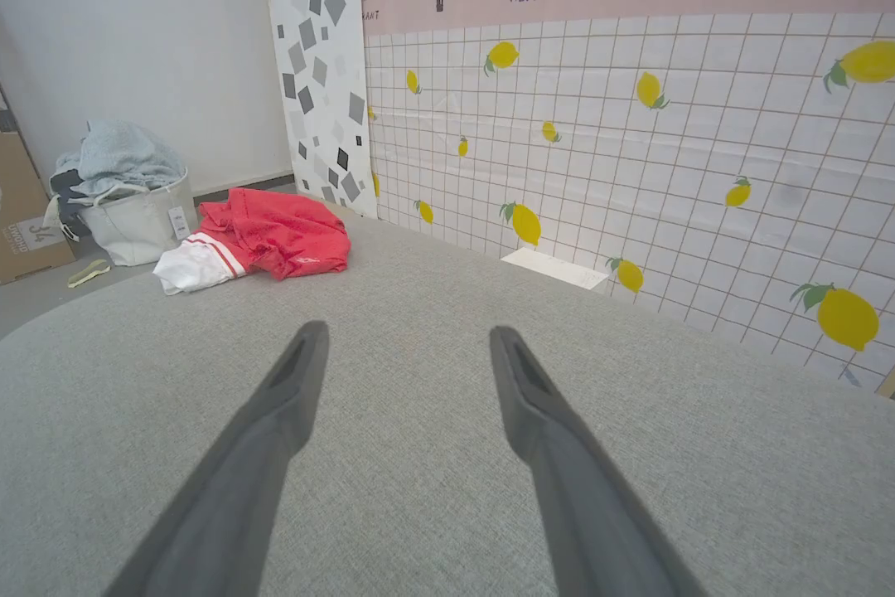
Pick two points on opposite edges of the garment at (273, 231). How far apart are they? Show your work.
True span ≈ 20.2 cm
Endpoints: (180, 244), (342, 223)
Span in pixels = √((342 − 180)² + (244 − 223)²) = 163 px
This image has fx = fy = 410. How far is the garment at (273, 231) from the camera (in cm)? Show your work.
Distance = focal length × true span ÷ span in pixels = 410 × 20.2 ÷ 163 = 50.8 cm
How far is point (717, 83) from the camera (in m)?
0.62
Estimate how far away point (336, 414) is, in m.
0.27
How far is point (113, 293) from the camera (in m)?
0.46
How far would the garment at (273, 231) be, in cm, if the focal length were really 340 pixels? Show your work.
Distance = focal length × true span ÷ span in pixels = 340 × 20.2 ÷ 163 = 42.1 cm
